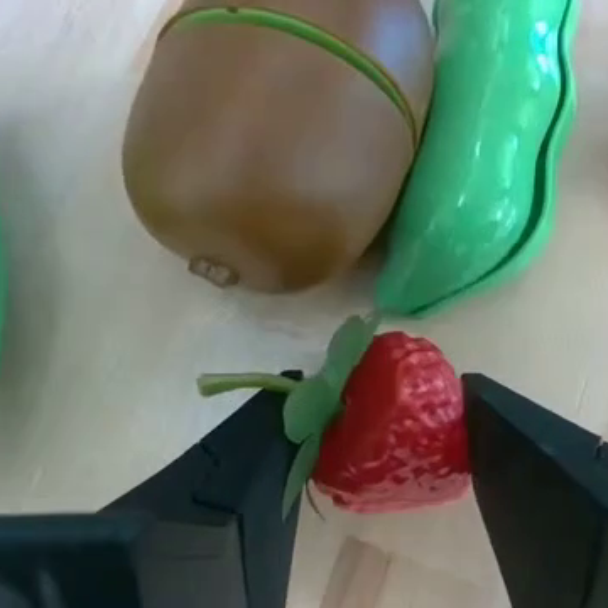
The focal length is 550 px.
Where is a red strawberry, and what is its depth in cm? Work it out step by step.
Pixel: (392, 465)
Edges: (379, 334), (394, 511)
Size in pixels = sqrt((394 - 379)^2 + (511 - 334)^2) = 178 px
Real size: about 3.2 cm
Depth = focal length * real size / size in pixels = 550 * 3.2 / 178 = 9.9 cm
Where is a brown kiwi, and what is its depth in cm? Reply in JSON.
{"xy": [272, 134], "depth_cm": 8.2}
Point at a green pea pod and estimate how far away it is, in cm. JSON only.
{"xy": [472, 227], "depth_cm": 9.9}
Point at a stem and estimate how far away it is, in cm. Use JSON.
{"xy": [213, 382], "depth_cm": 11.0}
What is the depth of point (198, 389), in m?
0.114
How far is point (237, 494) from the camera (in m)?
0.061
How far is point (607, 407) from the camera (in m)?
0.114
